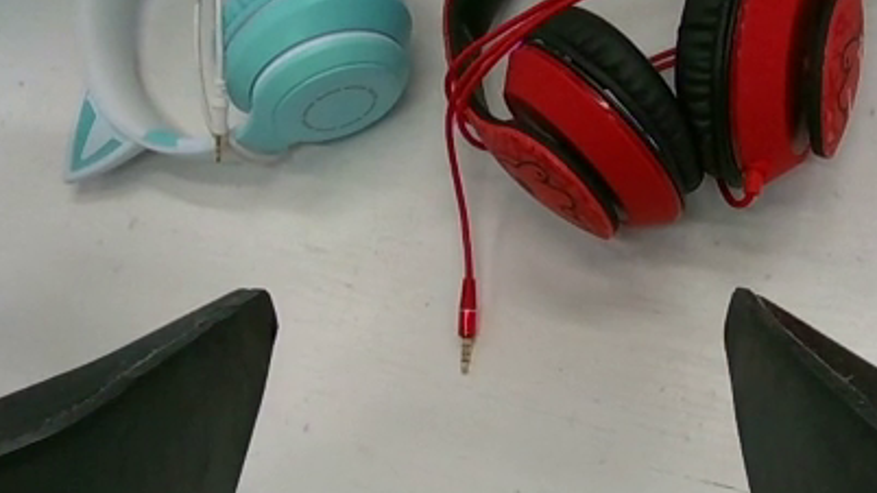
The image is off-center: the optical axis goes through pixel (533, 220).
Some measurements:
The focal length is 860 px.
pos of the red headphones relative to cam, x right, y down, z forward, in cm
(2.2, -2.6, 28.4)
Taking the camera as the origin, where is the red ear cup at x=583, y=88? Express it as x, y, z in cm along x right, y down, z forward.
(1.7, -4.3, 28.2)
